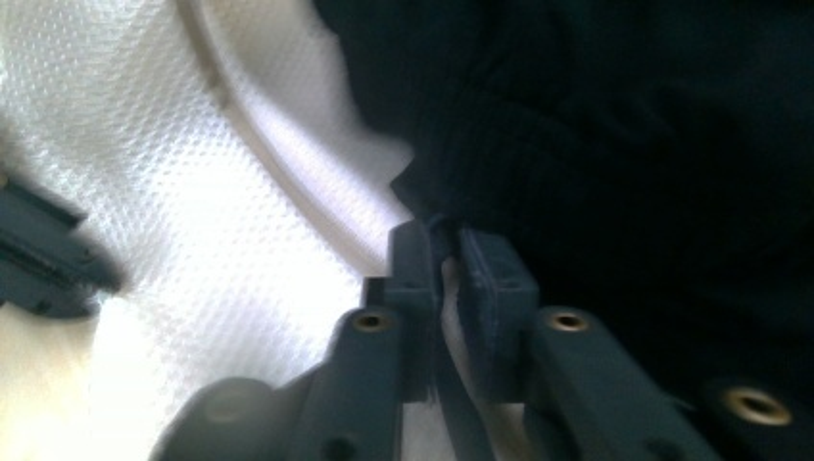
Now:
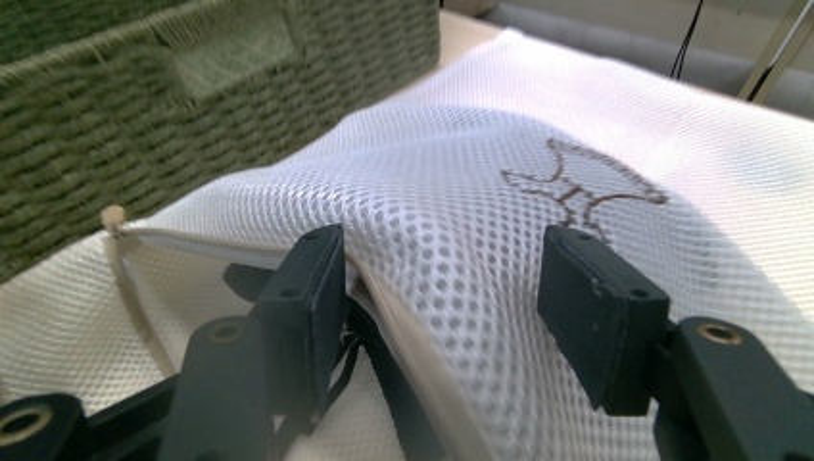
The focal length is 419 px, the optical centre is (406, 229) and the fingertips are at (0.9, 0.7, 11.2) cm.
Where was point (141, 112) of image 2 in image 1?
out of view
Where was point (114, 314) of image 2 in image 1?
[173, 54]
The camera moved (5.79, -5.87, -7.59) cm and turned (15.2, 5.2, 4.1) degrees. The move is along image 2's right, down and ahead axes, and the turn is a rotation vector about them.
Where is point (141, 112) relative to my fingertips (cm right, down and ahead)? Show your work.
In image 1: out of view, so can't triangulate
Depth ≈ 24.9 cm
Right of the camera ≈ -15.9 cm
Down from the camera ≈ -7.1 cm
From the fingertips = (right, down, depth) − fingertips = (-15.9, -7.1, 24.9) − (0.9, 0.7, 11.2) = (-16.8, -7.8, 13.7) cm
Between the fingers? no
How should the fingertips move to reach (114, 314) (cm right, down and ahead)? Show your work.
In image 1: (173, 54)
Lens distortion: small
Corrected for the turn = (173, 54) rotated by (-15.2, -5.2, -4.1) degrees = (130, 186)
Parallax in y = 186 − 314 = -128 px
Pixels from centre = 186 − 229 = -43 px
Depth = (focal length × move down − pixels from centre × move ahead) ÷ parallax = (419 × (-5.87) − (-43) × (-7.59)) ÷ (-128) = (-2459.53 − 326.37) ÷ (-128) = -2785.9 ÷ (-128) = 21.8 cm
Right of the camera ≈ -15.4 cm
Down from the camera ≈ 4.4 cm
From the fingertips = (right, down, depth) − fingertips = (-15.4, 4.4, 21.8) − (0.9, 0.7, 11.2) = (-16.3, 3.7, 10.6) cm
Between the fingers? no
